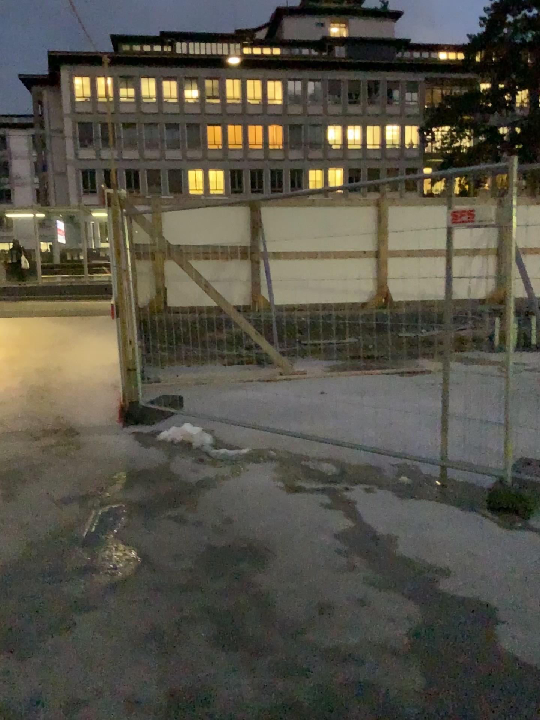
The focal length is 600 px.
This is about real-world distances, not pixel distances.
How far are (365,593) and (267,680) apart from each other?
0.67 metres

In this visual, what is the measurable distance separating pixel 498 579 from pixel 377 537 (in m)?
0.64

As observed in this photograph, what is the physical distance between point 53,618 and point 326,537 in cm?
139

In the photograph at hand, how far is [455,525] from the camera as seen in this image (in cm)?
326

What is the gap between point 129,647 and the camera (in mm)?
2324

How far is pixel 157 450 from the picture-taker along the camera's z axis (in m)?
4.67

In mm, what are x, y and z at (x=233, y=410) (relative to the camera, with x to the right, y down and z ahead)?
(-294, 486, 4945)

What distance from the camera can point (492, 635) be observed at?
2328 mm

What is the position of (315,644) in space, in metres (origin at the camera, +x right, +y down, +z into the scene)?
(0.18, 1.13, 2.30)

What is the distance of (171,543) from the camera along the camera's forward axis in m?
3.16

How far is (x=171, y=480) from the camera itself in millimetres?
4039

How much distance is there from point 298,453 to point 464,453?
3.97 ft

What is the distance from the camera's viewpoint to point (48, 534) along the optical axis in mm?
3314

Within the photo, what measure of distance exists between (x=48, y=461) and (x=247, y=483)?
1.64 m

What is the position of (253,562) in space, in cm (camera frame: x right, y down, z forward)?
(-8, 103, 293)

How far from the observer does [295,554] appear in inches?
118

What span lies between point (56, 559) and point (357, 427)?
8.14 ft

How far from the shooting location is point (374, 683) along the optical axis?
209 centimetres
